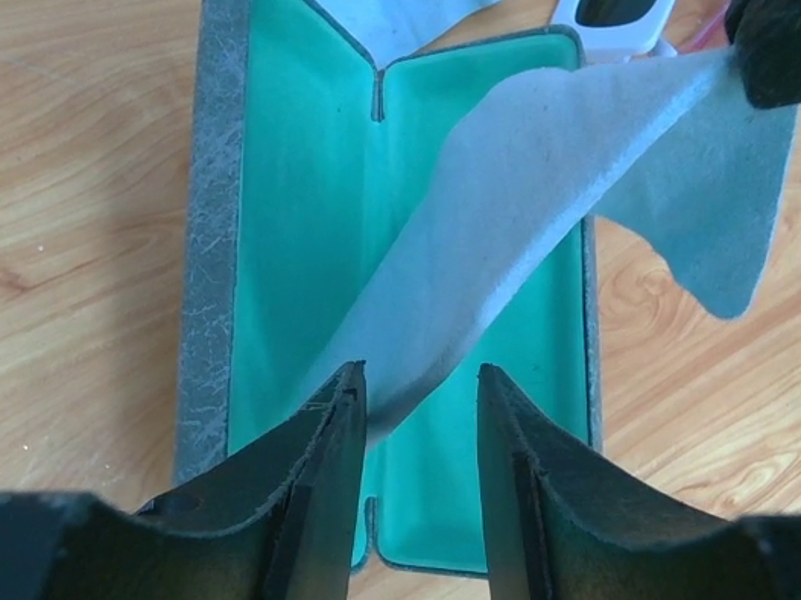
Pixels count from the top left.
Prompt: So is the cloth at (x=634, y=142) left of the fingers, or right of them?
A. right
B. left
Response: A. right

